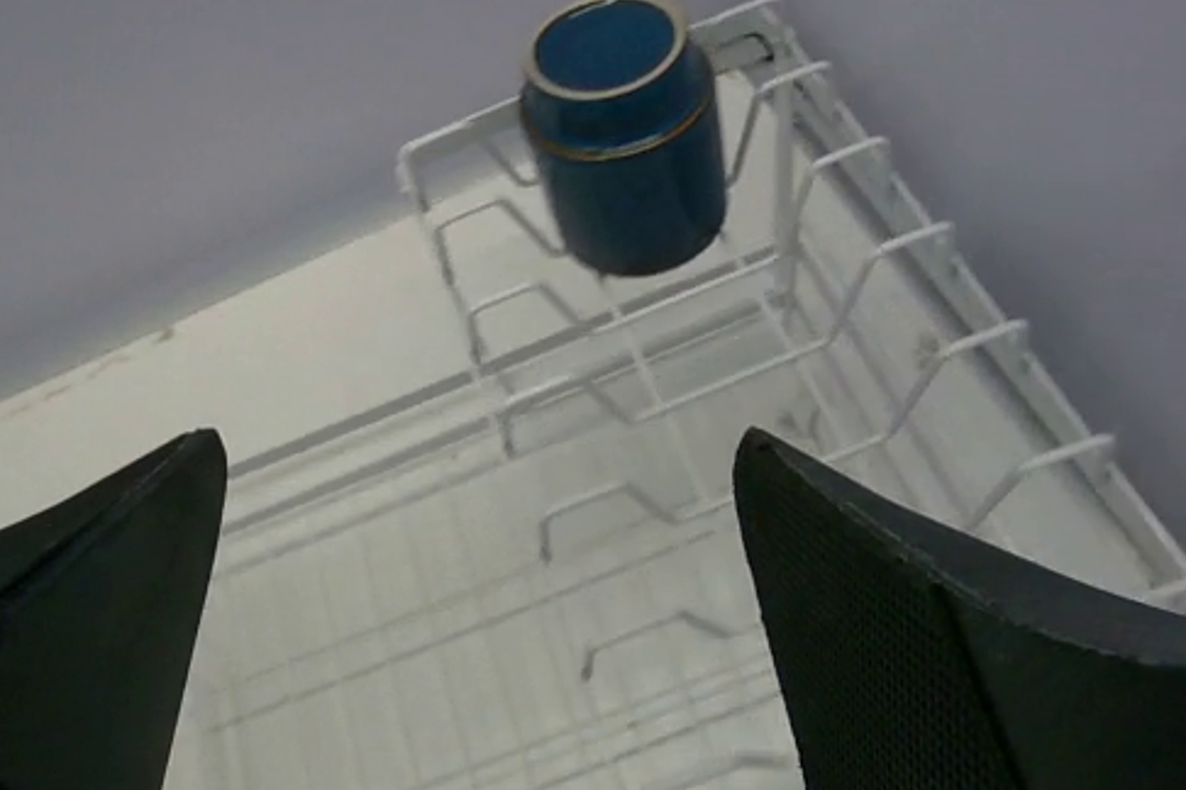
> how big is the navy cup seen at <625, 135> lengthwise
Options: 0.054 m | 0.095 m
0.095 m
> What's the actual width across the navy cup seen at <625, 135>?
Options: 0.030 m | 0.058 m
0.058 m
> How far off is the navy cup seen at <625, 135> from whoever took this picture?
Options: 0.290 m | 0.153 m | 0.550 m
0.290 m
